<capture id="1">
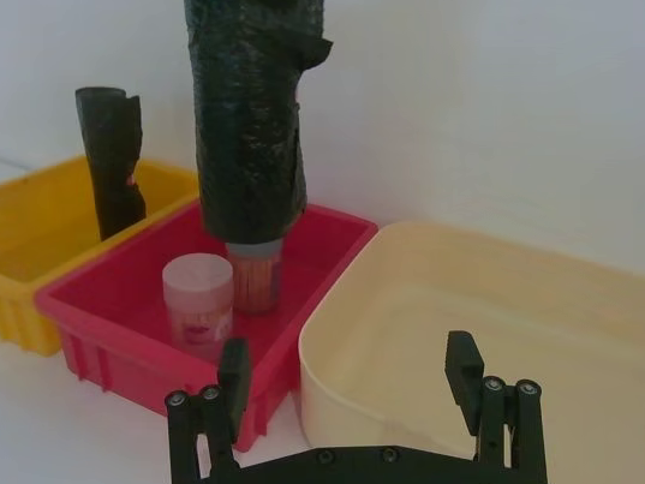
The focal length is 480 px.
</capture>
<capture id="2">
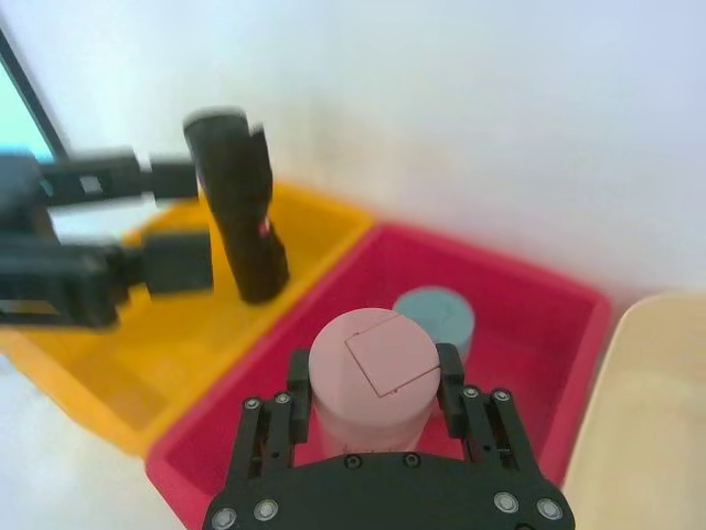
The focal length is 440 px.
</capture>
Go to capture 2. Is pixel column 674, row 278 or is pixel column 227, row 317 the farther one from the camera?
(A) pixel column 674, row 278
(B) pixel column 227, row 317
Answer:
B
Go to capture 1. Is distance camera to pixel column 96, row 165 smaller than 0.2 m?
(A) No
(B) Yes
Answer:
A
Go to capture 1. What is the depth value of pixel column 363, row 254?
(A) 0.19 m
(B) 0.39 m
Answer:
B
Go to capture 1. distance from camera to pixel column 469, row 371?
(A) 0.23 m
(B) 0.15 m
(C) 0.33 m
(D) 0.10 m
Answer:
B
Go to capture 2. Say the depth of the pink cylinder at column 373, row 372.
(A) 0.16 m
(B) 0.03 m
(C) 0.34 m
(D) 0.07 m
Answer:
A
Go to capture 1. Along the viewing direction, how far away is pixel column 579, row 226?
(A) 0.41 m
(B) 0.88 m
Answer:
A
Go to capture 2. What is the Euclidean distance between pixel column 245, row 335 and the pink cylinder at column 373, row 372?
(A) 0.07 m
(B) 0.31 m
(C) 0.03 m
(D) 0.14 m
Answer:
D
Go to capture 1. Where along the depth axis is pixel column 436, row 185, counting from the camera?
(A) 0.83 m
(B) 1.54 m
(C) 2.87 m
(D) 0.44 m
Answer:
D
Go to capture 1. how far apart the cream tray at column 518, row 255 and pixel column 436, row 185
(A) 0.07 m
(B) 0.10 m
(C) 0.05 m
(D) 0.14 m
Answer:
B
